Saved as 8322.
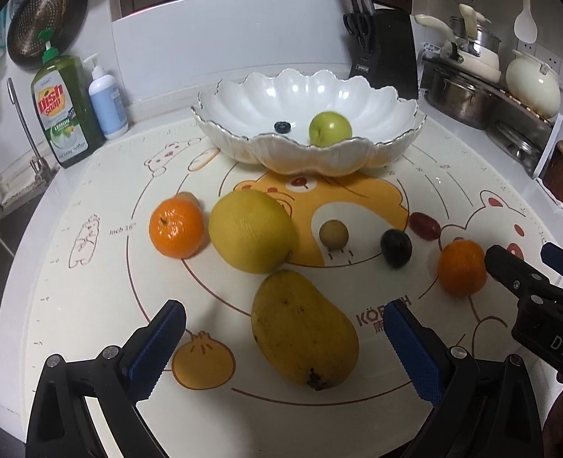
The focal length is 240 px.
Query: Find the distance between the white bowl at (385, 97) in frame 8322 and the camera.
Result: ~30.1 cm.
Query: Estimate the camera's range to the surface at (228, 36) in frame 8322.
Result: ~36.6 cm.
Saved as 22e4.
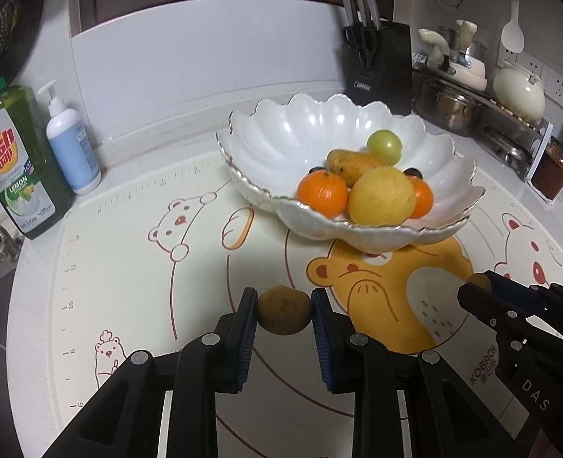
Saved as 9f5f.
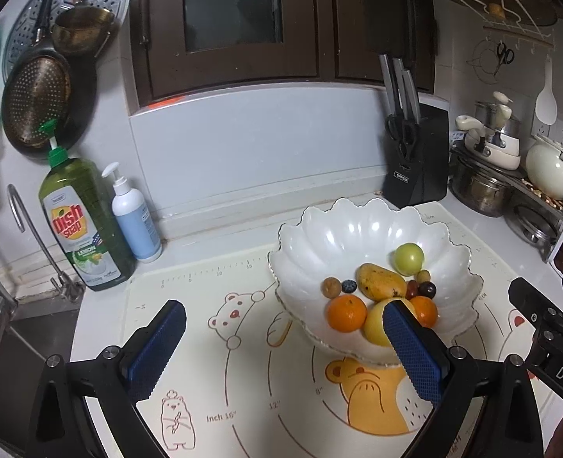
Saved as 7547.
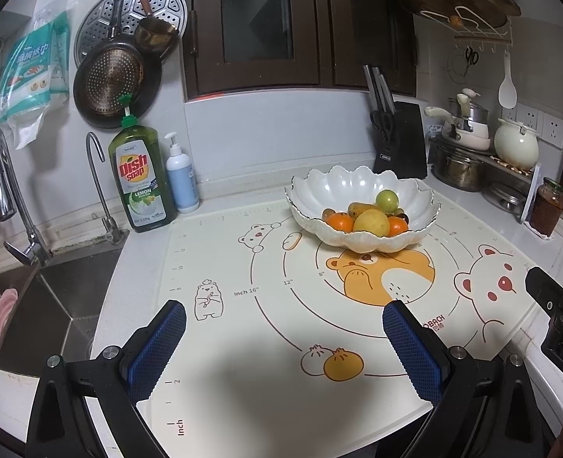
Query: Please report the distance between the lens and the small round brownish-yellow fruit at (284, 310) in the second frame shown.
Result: ~10.3 cm.
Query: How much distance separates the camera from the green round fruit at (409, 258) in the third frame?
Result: ~30.5 cm.
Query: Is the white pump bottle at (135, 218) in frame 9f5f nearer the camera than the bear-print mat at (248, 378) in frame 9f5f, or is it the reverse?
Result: The bear-print mat.
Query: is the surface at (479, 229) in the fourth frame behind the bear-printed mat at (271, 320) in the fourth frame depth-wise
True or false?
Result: True.
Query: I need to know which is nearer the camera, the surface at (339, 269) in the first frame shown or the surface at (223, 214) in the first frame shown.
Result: The surface at (223, 214) in the first frame shown.
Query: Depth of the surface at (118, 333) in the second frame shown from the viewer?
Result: ~14.9 cm.
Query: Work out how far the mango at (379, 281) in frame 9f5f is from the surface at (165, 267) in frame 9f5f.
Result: ~34.2 cm.
